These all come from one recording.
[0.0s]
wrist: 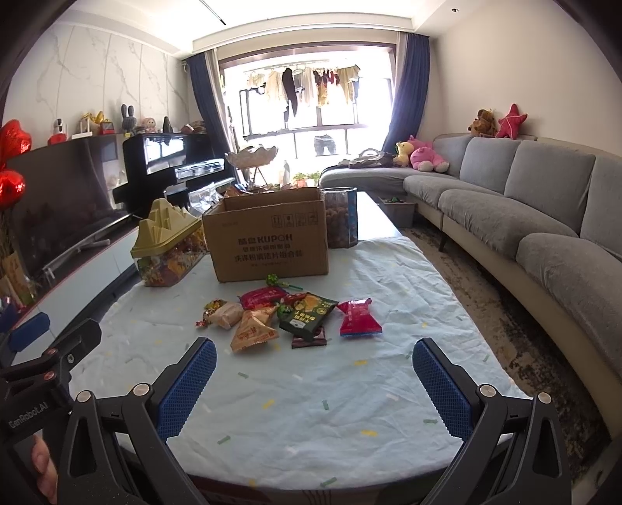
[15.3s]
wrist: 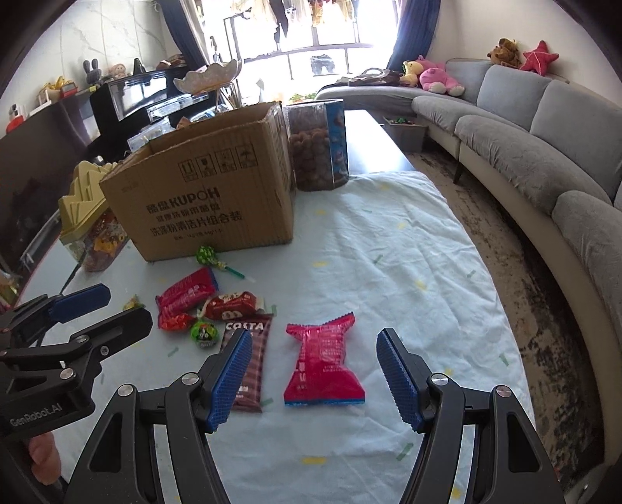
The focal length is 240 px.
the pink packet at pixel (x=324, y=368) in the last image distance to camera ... 15.2 cm
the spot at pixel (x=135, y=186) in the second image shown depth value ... 20.5 cm
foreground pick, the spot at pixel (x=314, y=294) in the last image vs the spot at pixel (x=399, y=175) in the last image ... the spot at pixel (x=314, y=294) in the last image
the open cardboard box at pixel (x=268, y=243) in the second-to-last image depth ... 43.5 cm
